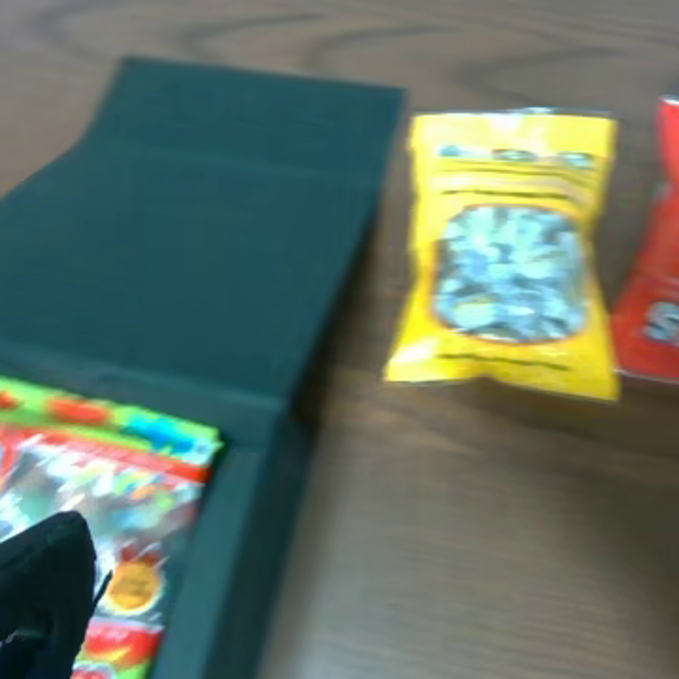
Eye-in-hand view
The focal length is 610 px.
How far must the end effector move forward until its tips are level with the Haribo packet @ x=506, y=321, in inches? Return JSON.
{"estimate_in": 8.3}
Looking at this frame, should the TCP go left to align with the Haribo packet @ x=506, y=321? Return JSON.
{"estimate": false}
